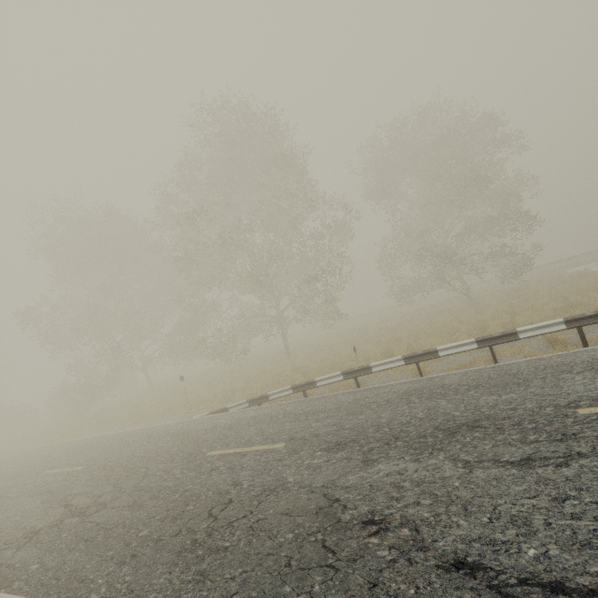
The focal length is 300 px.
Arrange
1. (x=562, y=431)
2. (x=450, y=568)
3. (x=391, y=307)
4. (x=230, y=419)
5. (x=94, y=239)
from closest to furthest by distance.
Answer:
(x=450, y=568) < (x=562, y=431) < (x=230, y=419) < (x=94, y=239) < (x=391, y=307)

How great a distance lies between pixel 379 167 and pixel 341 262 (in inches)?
403

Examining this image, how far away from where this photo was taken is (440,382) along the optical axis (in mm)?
7715

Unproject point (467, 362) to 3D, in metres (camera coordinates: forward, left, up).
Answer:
(8.87, -5.00, -1.87)

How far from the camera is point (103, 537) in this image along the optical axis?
5098 mm

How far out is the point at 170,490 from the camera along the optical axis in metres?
6.04

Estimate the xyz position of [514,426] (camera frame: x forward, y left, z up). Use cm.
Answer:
(463, -333, -197)

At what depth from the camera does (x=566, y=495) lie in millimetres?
3145

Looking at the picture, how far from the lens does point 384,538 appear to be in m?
3.33

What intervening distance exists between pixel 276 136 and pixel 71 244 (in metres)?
20.0

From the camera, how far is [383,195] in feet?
87.6

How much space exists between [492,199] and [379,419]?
2174 centimetres

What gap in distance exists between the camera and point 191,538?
436cm

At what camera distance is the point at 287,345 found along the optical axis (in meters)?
23.1

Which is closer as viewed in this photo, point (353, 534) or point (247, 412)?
point (353, 534)

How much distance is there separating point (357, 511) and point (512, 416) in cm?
308

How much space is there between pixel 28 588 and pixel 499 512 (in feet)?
21.6

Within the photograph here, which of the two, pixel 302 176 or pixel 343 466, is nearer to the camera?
pixel 343 466

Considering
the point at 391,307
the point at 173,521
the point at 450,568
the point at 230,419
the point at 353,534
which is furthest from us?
the point at 391,307

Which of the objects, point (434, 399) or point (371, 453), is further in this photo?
point (434, 399)

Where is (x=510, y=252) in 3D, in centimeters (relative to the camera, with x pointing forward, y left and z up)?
(2170, -1536, 336)

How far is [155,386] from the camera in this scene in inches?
1236
